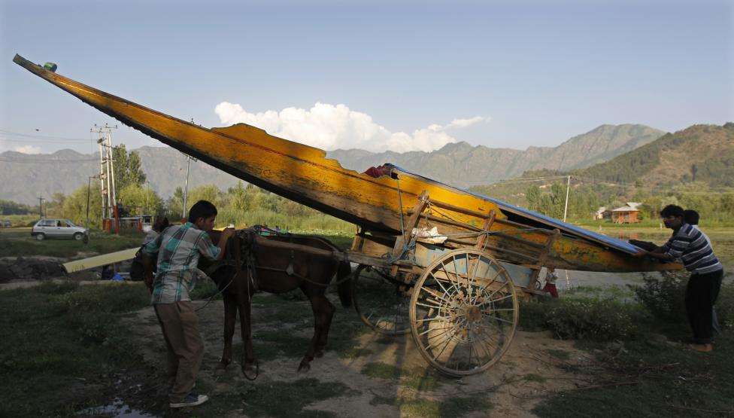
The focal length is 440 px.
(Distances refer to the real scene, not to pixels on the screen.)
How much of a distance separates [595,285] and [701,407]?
12922 mm

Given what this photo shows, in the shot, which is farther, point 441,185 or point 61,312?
point 61,312

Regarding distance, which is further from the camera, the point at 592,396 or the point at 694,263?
the point at 694,263

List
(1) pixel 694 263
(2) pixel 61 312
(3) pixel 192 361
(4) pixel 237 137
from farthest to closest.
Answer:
(2) pixel 61 312 > (1) pixel 694 263 > (4) pixel 237 137 > (3) pixel 192 361

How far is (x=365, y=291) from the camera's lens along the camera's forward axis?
9.48 meters

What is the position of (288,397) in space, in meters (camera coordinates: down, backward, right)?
(1.98, -4.68, -0.83)

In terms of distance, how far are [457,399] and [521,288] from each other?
5.69ft

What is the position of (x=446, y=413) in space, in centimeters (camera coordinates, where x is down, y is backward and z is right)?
(203, -442, 79)

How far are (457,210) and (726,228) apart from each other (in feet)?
194

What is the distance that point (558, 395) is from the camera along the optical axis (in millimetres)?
4871

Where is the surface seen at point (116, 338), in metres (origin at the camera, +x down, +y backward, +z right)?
(1.75, -5.98, -3.38)

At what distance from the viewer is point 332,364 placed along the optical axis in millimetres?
5746

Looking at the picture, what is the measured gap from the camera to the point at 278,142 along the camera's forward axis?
5137mm

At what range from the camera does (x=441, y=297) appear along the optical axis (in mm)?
5328

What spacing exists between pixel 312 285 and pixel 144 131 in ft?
9.12

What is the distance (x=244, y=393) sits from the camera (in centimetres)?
469

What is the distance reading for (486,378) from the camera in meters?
5.39

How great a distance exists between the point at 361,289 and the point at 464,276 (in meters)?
4.26

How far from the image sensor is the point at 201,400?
14.4ft

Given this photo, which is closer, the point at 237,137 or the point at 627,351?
the point at 237,137

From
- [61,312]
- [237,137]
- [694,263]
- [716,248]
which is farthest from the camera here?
[716,248]

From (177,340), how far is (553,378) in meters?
4.32

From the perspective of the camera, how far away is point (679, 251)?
6.06 metres
